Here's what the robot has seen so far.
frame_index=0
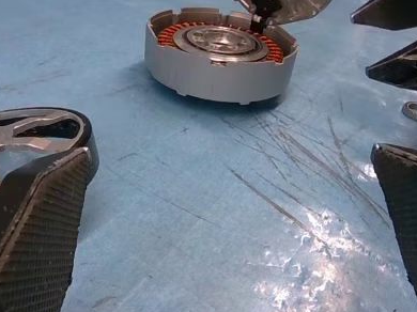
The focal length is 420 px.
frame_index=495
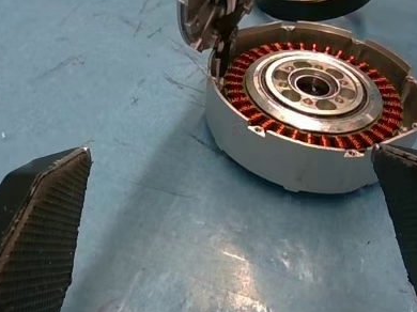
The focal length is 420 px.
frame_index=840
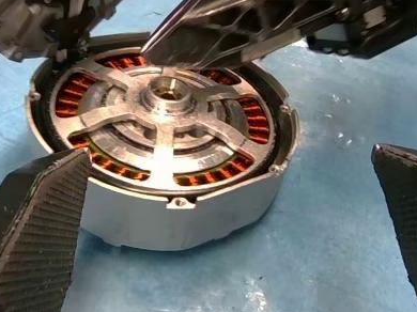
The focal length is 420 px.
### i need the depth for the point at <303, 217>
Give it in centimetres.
16.3 cm.

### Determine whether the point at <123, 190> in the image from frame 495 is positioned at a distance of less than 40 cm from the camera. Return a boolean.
True

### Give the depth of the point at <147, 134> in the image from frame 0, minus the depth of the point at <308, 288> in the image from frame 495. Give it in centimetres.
6.6 cm.

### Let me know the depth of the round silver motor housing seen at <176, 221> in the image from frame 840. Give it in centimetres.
12.2 cm.

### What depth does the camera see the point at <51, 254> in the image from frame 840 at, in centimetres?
7.9 cm.

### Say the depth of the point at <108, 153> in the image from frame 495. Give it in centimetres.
18.0 cm.

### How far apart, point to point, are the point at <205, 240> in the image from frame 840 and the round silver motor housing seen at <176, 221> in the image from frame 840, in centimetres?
1.7 cm.

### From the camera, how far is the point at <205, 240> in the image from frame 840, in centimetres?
13.5 cm.

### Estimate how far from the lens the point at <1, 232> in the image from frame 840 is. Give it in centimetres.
6.5 cm.

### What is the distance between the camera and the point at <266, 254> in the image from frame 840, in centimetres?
14.7 cm.

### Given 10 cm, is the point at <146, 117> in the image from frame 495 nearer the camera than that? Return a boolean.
False

